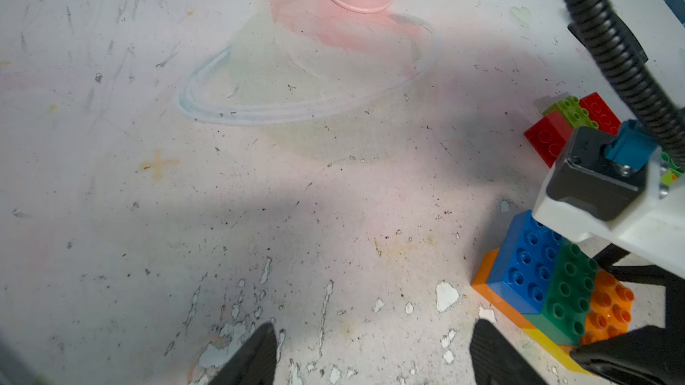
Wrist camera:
the blue brick near (522, 271) forward distance from tips along the gripper's pointing direction: 82 mm
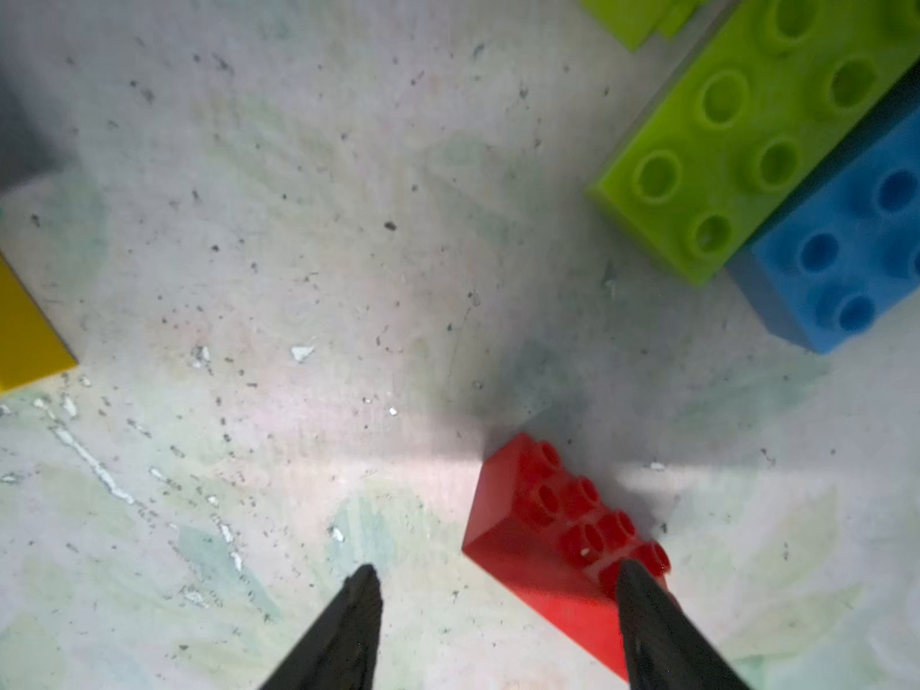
the green brick near (800, 63) forward distance from tips along the gripper's pointing direction: 25 mm
